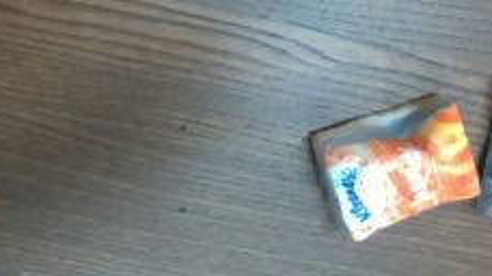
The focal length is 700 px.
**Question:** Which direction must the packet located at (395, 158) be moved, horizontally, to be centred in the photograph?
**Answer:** left

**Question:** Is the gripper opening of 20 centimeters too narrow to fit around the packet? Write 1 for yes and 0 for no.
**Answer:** 0

